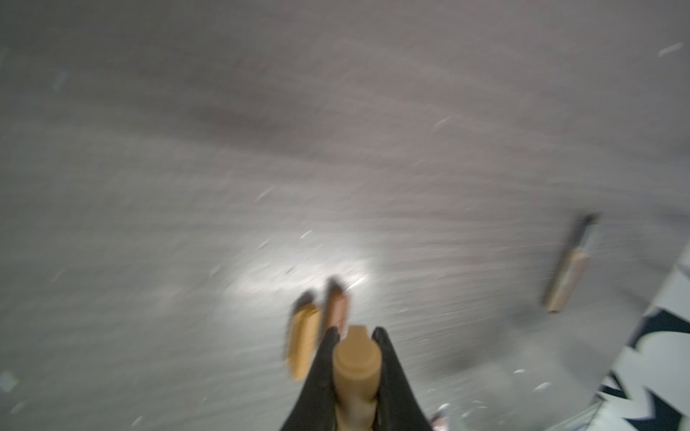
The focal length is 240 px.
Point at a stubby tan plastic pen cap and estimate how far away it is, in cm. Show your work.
Pixel: (355, 352)
Edge pixels: (333, 378), (380, 378)
Apparent span = 380 - 333 = 47 px
Real span ≈ 1.1 cm
Depth = focal length · real span / apparent span = 240 · 1.1 / 47 = 5.6 cm
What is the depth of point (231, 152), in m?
0.123
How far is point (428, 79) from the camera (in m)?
0.148
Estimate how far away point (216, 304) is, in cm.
14.7
